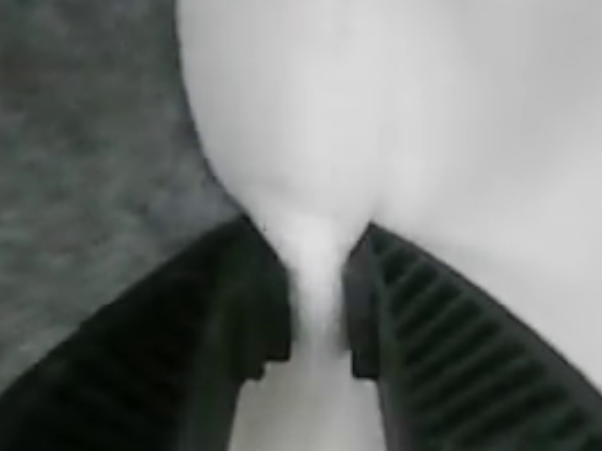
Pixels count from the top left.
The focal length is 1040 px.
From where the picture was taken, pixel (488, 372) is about 10.2 cm away.
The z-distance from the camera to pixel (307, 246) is 11.5 cm.
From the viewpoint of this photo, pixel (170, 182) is 11.4 cm away.
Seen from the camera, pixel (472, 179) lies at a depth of 10.9 cm.
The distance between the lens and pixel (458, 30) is 9.9 cm.
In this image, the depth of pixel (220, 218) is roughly 11.5 cm.
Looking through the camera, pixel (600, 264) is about 11.3 cm away.
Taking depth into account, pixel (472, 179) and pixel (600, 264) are 1.8 cm apart.
